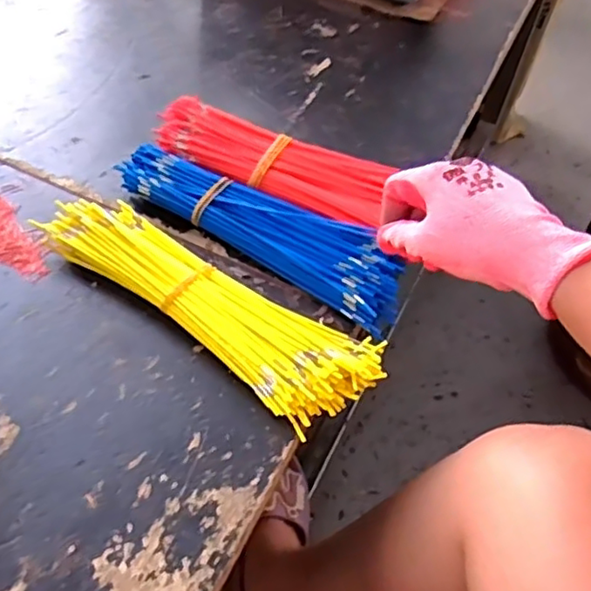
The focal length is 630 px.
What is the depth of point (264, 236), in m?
0.487
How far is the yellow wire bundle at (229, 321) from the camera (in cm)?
44.9
